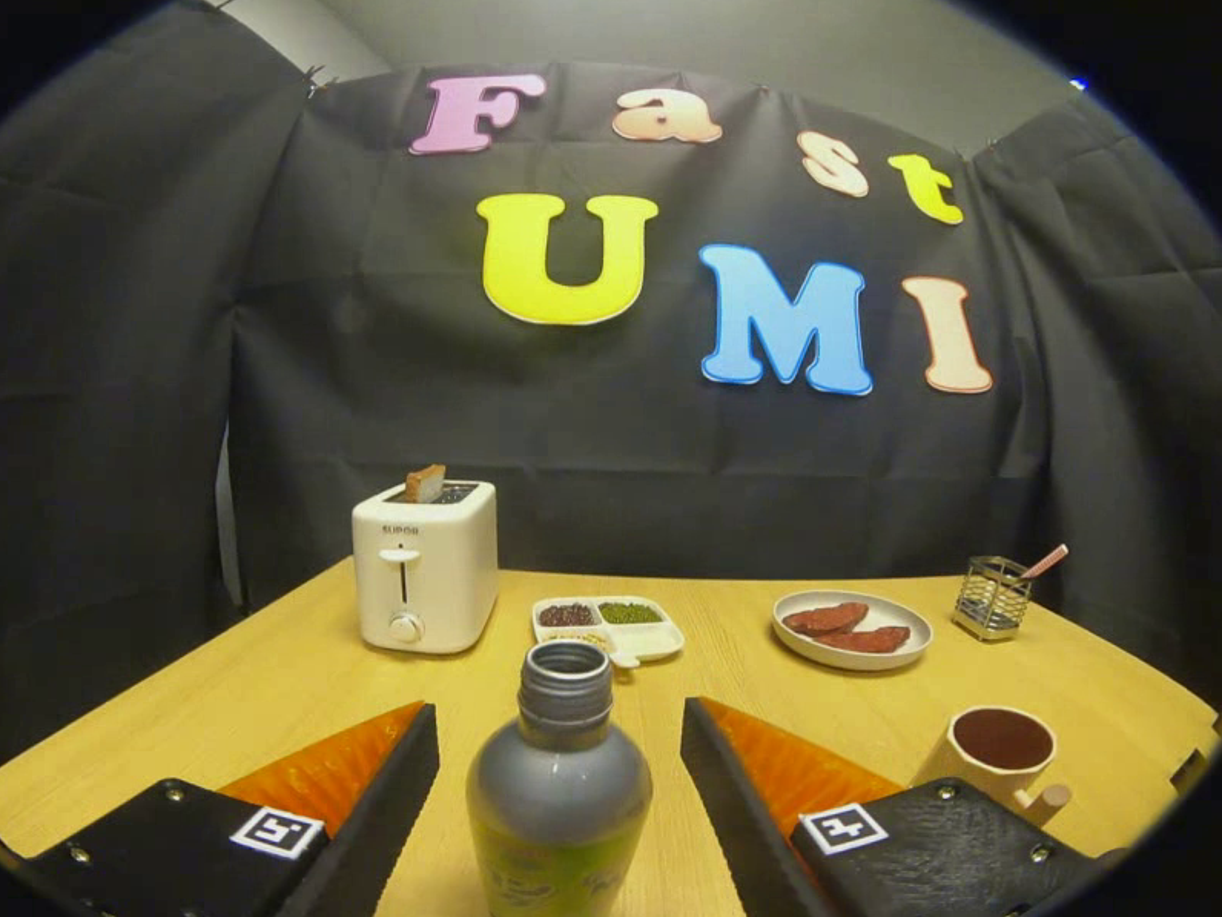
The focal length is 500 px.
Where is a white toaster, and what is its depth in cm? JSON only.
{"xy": [421, 544], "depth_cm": 41.3}
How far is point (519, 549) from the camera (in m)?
0.80
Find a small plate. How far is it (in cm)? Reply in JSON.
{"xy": [817, 598], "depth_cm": 56.2}
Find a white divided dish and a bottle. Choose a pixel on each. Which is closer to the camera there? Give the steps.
White divided dish: at (633, 641), depth ~ 49.3 cm
Bottle: at (558, 779), depth ~ 11.9 cm
Compare the depths: 11.9 < 49.3
Closer: bottle
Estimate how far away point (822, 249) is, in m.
0.74
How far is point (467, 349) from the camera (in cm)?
76.2
